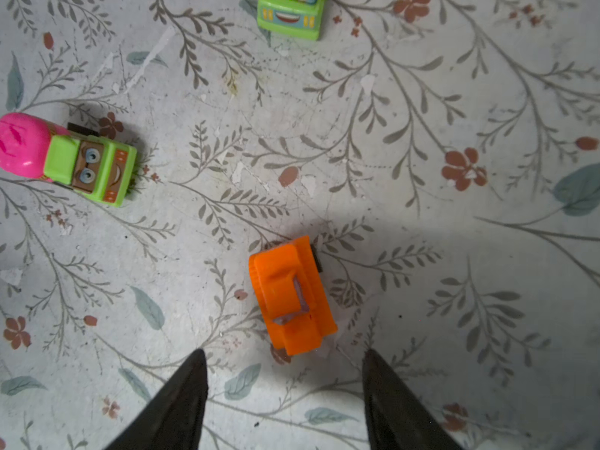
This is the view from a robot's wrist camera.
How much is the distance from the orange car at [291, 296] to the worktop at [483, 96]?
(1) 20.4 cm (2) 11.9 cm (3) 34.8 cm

2

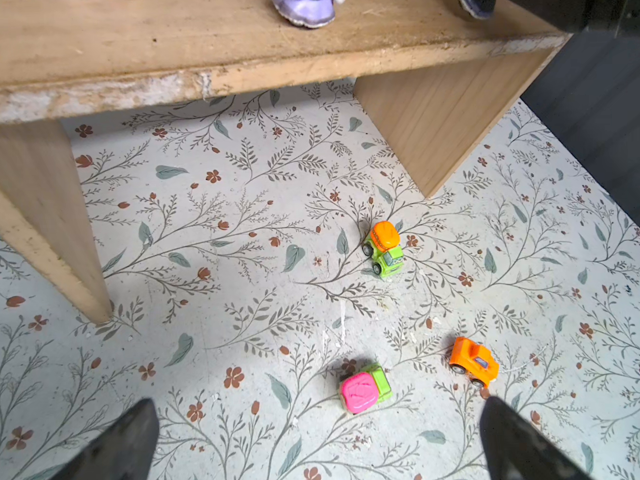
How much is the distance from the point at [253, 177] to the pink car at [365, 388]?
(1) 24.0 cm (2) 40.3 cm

1

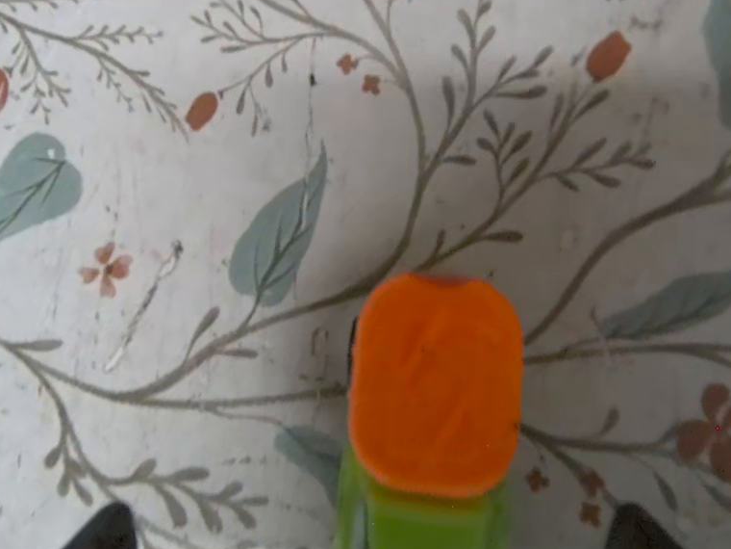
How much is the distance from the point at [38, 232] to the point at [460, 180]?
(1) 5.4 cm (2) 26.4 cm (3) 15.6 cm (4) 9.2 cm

4

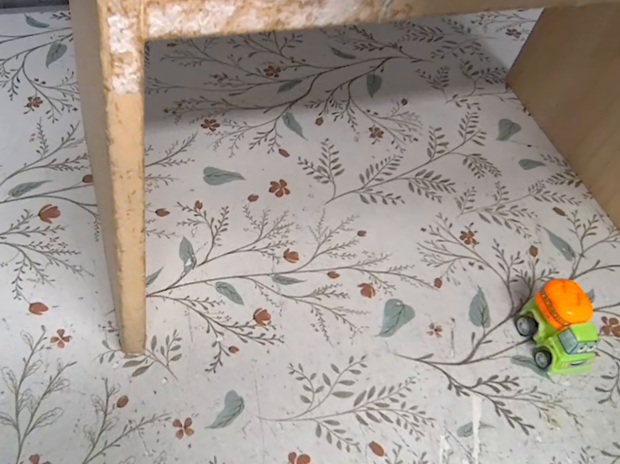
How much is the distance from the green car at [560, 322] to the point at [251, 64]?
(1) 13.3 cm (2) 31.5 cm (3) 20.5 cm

2

